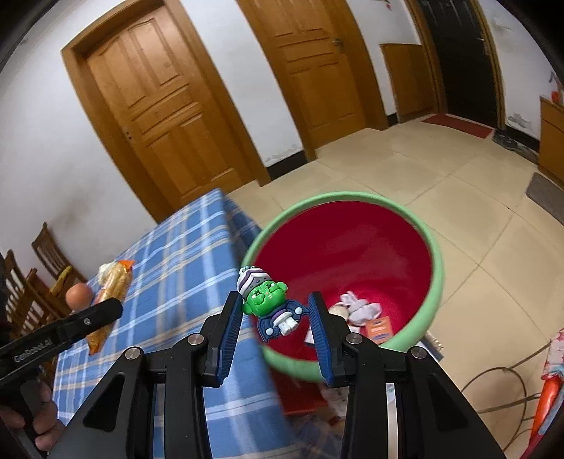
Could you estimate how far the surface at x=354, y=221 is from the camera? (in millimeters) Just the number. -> 308
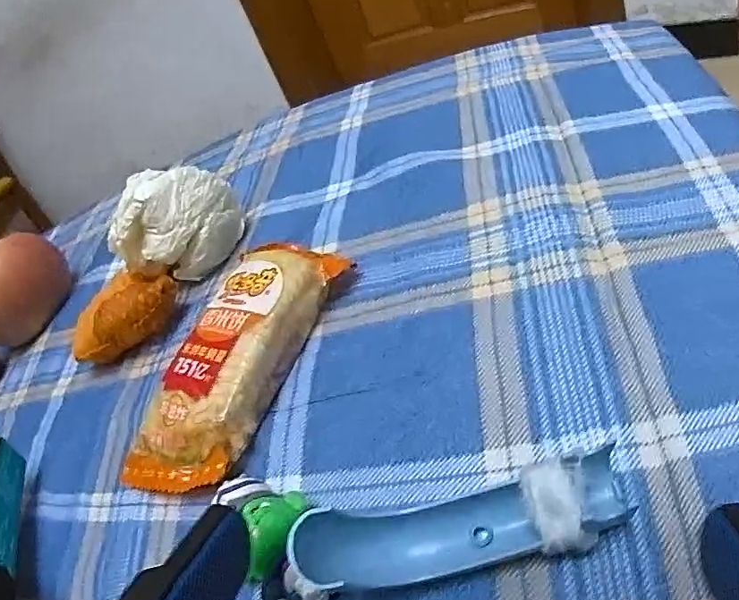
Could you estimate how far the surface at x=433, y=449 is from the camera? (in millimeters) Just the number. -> 142
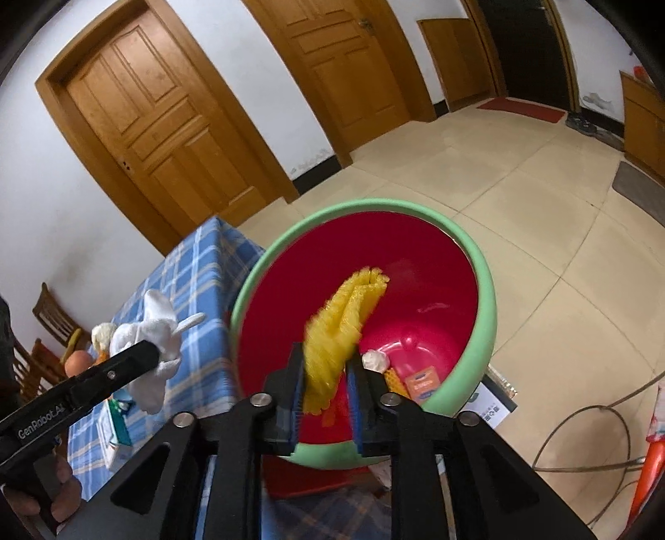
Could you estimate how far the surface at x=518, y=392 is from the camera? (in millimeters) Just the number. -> 465
